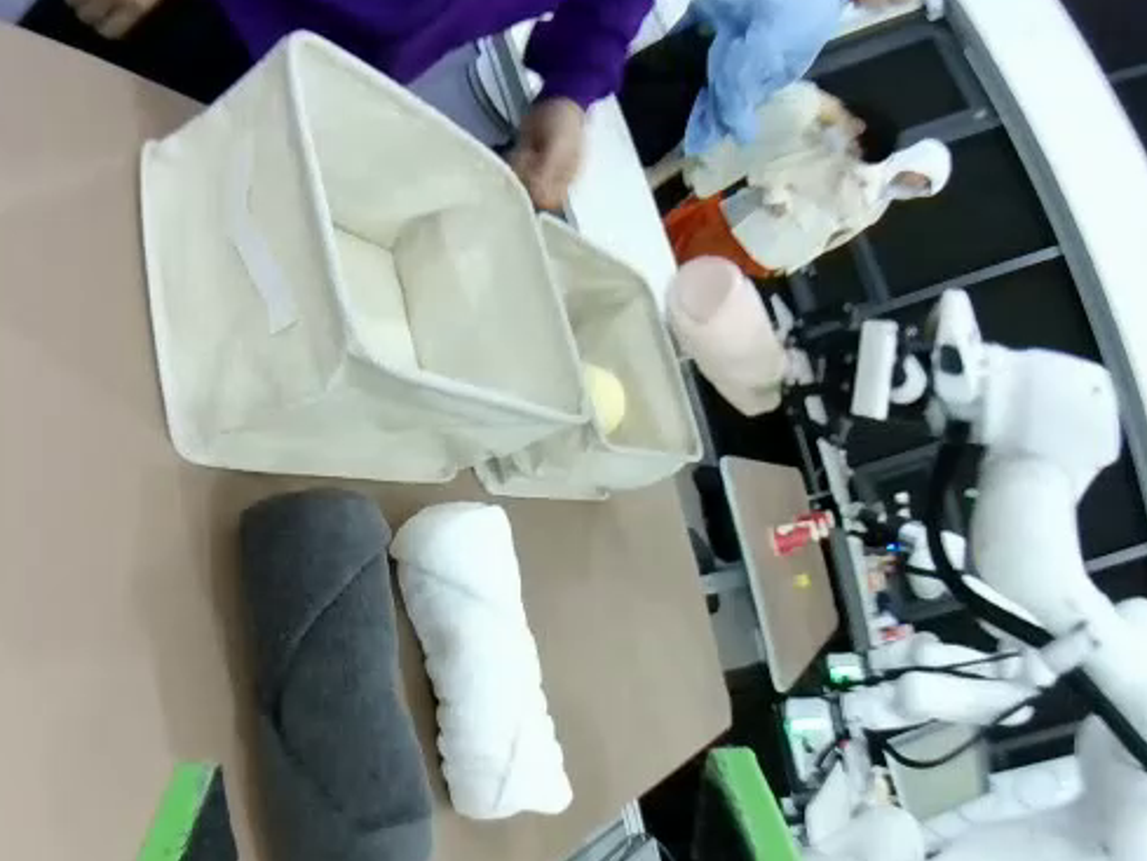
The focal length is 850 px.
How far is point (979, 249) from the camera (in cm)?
318.0
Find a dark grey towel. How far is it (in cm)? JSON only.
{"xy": [348, 798], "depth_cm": 40.3}
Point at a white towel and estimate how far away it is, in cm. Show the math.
Pixel: (458, 561)
Edges: (442, 504), (514, 812)
Span in the image = √((514 - 442)² + (812 - 504)²) = 316 px
Real span ≈ 20.4 cm
Distance from the camera = focal length × real span / span in the image = 850 × 20.4 / 316 = 54.9 cm
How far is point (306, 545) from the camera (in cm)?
43.8
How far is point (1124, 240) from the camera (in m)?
2.620
